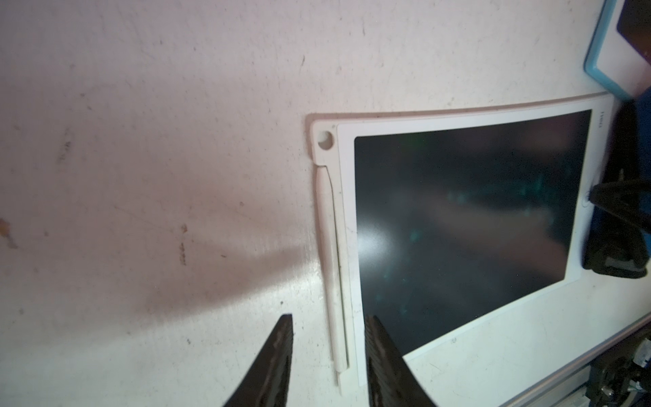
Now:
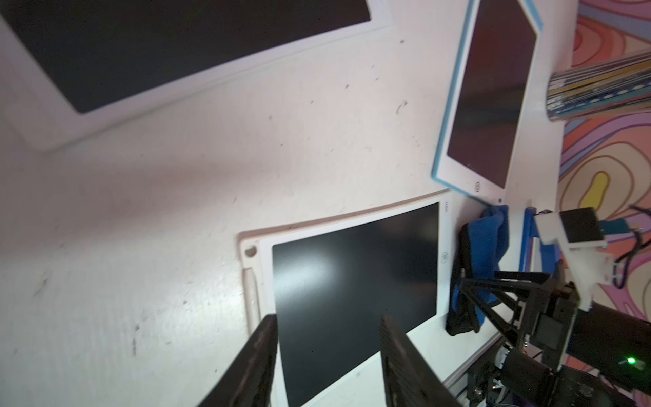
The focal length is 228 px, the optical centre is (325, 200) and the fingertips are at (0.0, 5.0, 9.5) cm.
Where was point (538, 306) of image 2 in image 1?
out of view
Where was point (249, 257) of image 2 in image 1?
[323, 149]
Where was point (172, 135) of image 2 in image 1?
out of view
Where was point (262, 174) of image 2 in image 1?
[340, 25]
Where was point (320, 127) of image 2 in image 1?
out of view
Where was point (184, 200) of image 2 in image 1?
[236, 49]
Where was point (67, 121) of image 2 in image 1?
out of view
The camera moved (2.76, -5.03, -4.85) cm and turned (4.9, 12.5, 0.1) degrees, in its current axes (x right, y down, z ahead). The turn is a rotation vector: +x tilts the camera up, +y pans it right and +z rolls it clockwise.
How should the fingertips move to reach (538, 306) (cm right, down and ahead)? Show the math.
Same point in image 1: out of view, so can't triangulate
Estimated depth ≈ 22.9 cm
Right of the camera ≈ 21.5 cm
Down from the camera ≈ 10.1 cm
From the fingertips = (right, down, depth) - fingertips = (21.5, 10.1, 22.9) - (0.0, 5.0, 9.5) = (21.5, 5.1, 13.4) cm
Between the fingers? no
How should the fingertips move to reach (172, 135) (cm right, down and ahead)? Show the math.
Same point in image 1: out of view, so can't triangulate
Estimated depth ≈ 13.0 cm
Right of the camera ≈ -8.7 cm
Down from the camera ≈ -3.5 cm
From the fingertips = (right, down, depth) - fingertips = (-8.7, -3.5, 13.0) - (0.0, 5.0, 9.5) = (-8.7, -8.5, 3.5) cm
Between the fingers? no
